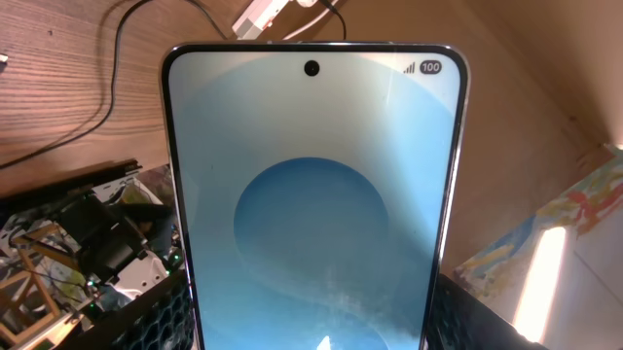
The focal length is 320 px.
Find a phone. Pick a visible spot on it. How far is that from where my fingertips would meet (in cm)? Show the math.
Where the fingertips would meet: at (308, 287), depth ≈ 9.5 cm
Phone: at (314, 129), depth ≈ 7.8 cm
Ahead = object depth - fingertip depth = 7.8 - 9.5 = -1.7 cm
Right of the fingertips ≈ 0.2 cm
Down from the fingertips ≈ -4.5 cm
Total distance = sqrt(ahead^2 + right^2 + down^2) = sqrt((-1.7)^2 + 0.2^2 + (-4.5)^2) = 4.8 cm
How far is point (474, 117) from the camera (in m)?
0.824
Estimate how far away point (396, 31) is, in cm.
80.9
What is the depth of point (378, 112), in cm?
7.6
